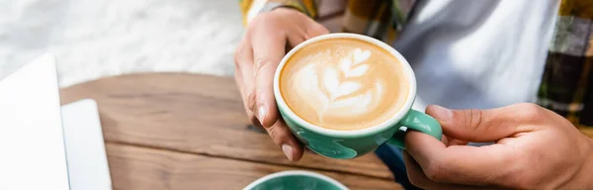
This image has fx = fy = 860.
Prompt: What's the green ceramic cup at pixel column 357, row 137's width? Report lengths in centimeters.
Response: 9.1 cm

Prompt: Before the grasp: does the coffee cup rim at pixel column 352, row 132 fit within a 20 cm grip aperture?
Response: Yes.

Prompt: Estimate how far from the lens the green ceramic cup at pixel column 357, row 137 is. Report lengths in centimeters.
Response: 63.0 cm, roughly.

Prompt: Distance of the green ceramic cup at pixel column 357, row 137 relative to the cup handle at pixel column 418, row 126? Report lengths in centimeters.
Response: I'd say 5.2 cm.

